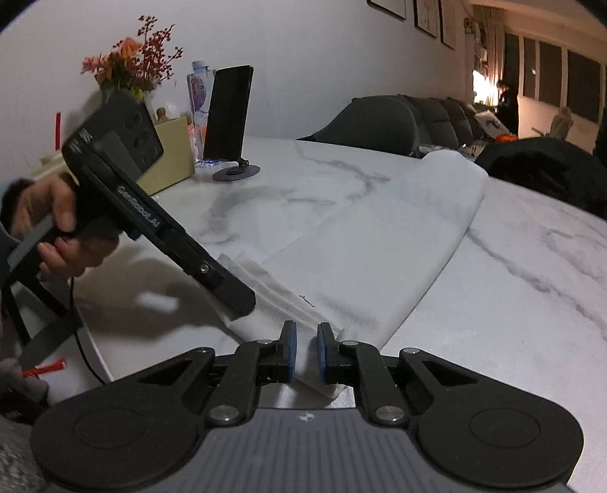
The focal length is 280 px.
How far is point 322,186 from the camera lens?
0.395 meters

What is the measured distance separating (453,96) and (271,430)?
3497mm

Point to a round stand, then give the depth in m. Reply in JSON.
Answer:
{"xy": [235, 173], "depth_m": 0.463}

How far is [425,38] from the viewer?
163.3 centimetres

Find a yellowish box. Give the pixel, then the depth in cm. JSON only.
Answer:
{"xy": [173, 151], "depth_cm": 42.7}

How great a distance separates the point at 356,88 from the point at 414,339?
1.538 m

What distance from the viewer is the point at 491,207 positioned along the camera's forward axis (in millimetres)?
326

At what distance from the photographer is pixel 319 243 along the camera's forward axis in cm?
24.5

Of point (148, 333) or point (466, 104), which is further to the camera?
point (466, 104)

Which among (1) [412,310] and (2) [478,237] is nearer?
(1) [412,310]

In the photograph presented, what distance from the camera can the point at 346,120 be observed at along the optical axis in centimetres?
114.1

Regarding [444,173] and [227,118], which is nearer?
[444,173]

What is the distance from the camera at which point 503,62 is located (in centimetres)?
275.5

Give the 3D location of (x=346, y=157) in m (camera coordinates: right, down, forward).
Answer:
(0.078, -0.200, 0.511)

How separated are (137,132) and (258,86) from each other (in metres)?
0.939

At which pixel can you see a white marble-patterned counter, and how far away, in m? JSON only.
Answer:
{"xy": [511, 303], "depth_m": 0.183}

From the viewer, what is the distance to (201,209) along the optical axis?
14.17 inches

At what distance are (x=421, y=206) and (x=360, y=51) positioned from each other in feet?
4.776

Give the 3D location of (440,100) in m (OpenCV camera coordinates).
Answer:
(1.233, -1.484, 2.062)

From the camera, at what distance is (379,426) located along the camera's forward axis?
0.051 meters

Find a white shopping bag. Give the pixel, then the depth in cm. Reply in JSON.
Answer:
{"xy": [372, 261], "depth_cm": 22.3}

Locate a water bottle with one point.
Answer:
(199, 94)
